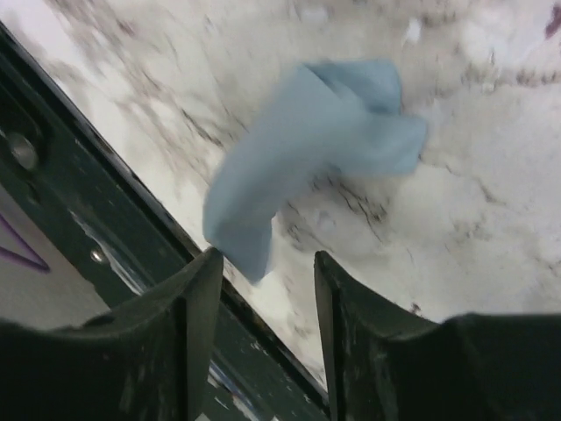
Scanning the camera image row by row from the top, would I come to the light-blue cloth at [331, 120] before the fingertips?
Yes.

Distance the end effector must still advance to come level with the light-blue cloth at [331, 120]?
40 millimeters or so.

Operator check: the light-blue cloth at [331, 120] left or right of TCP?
Pretty sure it's right.

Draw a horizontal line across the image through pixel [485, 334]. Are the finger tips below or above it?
The finger tips appear above pixel [485, 334] in the image.

